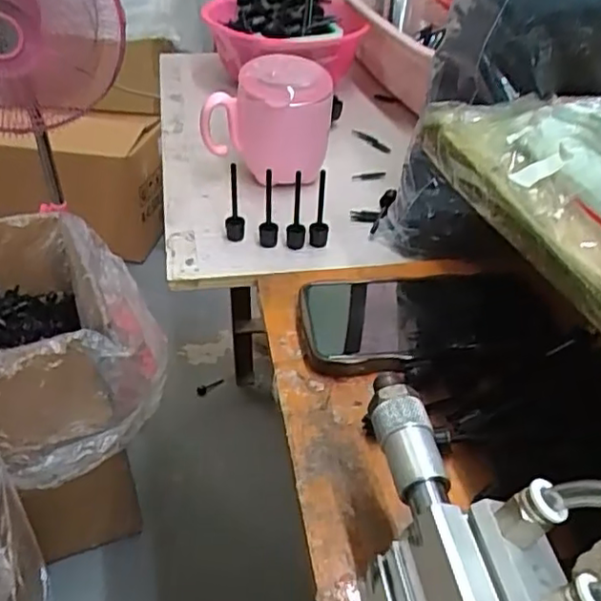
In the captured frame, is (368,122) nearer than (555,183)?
No

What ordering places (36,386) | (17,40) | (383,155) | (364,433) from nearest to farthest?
(364,433)
(383,155)
(36,386)
(17,40)

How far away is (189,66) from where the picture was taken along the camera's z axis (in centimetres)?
80.3

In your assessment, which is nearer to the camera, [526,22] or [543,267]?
[543,267]

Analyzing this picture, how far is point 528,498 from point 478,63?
1.022 feet

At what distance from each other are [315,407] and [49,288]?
32.19 inches

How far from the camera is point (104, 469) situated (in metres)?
0.930

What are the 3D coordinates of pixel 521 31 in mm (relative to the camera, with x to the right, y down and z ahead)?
(136, -166, 391)

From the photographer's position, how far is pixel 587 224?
26.6 centimetres

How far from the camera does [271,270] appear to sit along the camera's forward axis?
1.579ft

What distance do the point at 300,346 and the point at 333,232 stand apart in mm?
135

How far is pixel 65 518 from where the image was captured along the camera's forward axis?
33.71 inches

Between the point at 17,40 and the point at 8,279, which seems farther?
the point at 8,279

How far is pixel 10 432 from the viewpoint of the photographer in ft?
2.526

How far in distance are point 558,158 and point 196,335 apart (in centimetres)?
129.3

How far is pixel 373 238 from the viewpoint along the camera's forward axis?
0.510 m

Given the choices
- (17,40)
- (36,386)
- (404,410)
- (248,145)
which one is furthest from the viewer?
(17,40)

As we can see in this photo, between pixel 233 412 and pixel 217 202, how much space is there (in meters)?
0.828

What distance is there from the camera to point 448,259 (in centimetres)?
47.9

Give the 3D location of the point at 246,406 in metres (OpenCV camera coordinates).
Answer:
(-0.111, 0.219, 1.311)

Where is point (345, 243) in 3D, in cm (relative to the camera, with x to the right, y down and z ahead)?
(3.6, -4.6, 51.2)

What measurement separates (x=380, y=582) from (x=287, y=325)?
0.218 m

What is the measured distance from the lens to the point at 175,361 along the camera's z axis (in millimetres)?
1377
